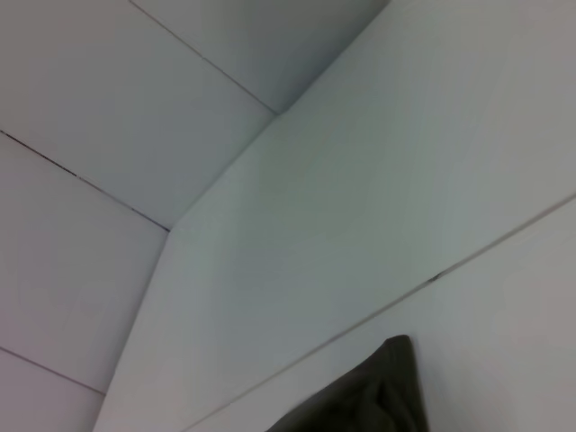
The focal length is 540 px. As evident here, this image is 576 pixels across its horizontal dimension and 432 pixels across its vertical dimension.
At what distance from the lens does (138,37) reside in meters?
0.891

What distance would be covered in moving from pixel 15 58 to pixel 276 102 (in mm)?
440

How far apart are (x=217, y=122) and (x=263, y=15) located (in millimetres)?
222

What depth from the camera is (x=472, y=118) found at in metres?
0.471

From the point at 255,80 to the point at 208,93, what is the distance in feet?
0.286

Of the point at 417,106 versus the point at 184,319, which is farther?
the point at 184,319

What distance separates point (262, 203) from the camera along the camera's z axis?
80.8 centimetres

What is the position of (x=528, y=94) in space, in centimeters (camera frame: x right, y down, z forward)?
(18.2, -9.6, 42.5)

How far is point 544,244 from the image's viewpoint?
33.0cm

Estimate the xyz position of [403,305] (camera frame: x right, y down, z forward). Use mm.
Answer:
(82, 65, 407)

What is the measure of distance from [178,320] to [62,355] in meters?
0.262

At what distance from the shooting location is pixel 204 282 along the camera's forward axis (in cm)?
83.4

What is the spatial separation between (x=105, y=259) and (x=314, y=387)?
0.738 m

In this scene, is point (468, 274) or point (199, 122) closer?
point (468, 274)

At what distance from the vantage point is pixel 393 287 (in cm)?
43.0

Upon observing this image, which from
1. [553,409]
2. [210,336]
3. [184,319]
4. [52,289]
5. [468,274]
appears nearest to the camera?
[553,409]

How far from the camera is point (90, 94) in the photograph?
3.153ft

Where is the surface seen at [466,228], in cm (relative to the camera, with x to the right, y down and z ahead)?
(12.6, 0.7, 39.6)

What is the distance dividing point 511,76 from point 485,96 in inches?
1.03

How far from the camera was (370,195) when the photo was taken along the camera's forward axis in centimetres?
54.5

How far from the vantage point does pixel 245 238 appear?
2.589 feet

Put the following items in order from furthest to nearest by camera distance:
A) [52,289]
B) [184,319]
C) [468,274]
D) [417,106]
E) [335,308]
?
[52,289]
[184,319]
[417,106]
[335,308]
[468,274]
